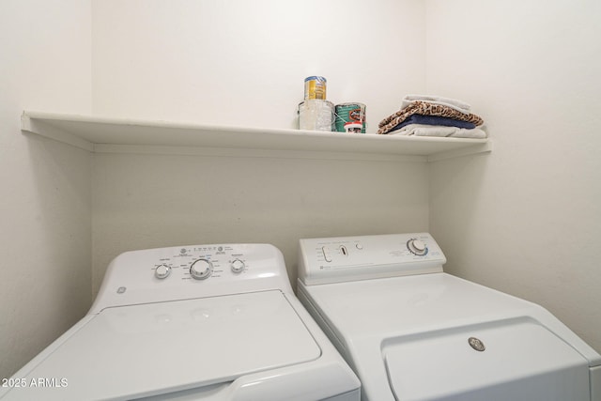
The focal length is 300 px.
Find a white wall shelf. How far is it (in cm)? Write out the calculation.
Pixel: (238, 137)
Endpoints: (24, 130), (490, 148)
Size in the image = √((490 - 24)² + (148 - 130)²) = 466 px
True size ≈ 184.8 cm
Depth = focal length · true size / size in the image = 300 · 184.8 / 466 = 119.0 cm
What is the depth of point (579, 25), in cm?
100.1
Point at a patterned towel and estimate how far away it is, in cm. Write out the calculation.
Pixel: (425, 112)
Endpoints: (379, 122), (479, 116)
Size in the image = √((479 - 379)² + (122 - 116)²) = 100 px
True size ≈ 42.0 cm
Depth = focal length · true size / size in the image = 300 · 42.0 / 100 = 126.0 cm
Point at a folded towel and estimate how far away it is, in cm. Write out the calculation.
Pixel: (439, 131)
Endpoints: (390, 132), (485, 133)
Size in the image = √((485 - 390)² + (133 - 132)²) = 95 px
True size ≈ 40.3 cm
Depth = focal length · true size / size in the image = 300 · 40.3 / 95 = 127.3 cm
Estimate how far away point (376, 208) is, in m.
1.581
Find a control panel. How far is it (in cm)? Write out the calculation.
Pixel: (192, 274)
Endpoints: (103, 282), (284, 263)
Size in the image = √((284 - 103)² + (282 - 263)²) = 182 px
True size ≈ 66.0 cm
Depth = focal length · true size / size in the image = 300 · 66.0 / 182 = 108.8 cm
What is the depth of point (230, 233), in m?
1.381
